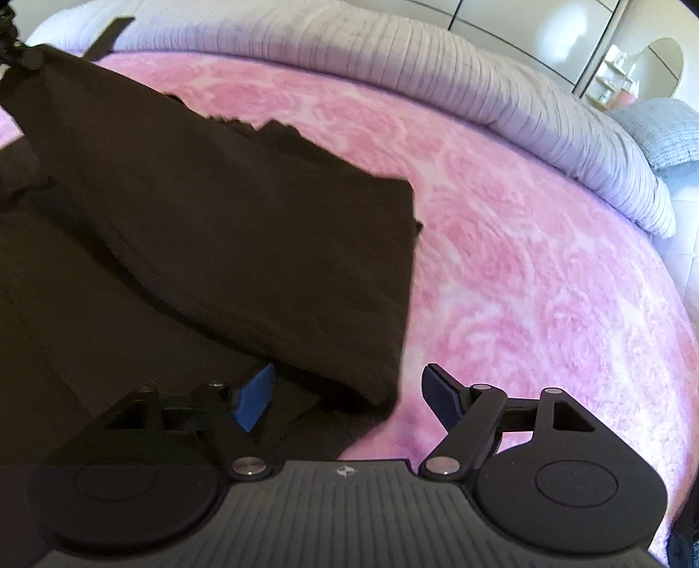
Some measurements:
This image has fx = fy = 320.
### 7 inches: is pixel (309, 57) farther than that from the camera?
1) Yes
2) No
1

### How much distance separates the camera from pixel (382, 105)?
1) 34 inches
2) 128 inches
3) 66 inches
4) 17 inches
4

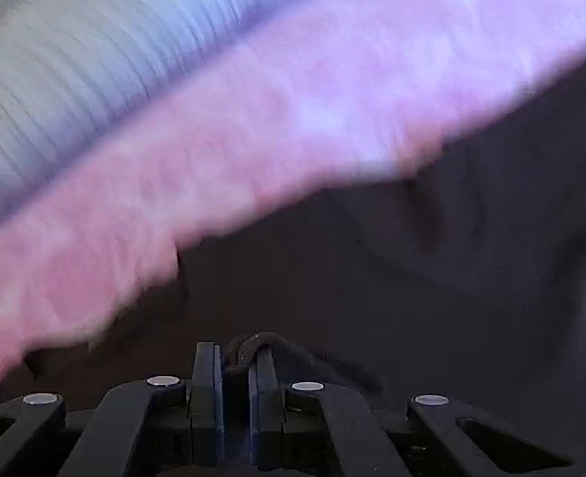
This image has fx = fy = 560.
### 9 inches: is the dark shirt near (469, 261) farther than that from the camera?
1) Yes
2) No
1

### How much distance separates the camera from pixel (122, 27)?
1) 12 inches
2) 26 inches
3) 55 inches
2

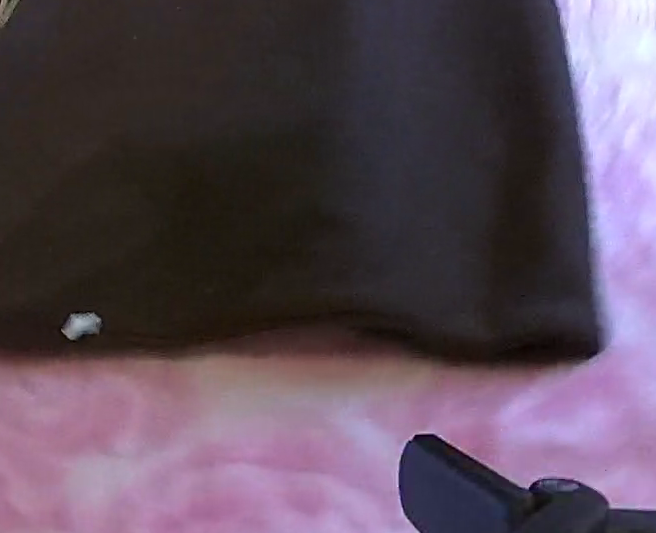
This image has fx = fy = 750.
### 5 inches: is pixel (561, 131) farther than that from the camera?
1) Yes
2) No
1

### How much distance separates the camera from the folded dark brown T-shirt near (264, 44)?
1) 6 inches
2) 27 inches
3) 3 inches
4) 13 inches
4

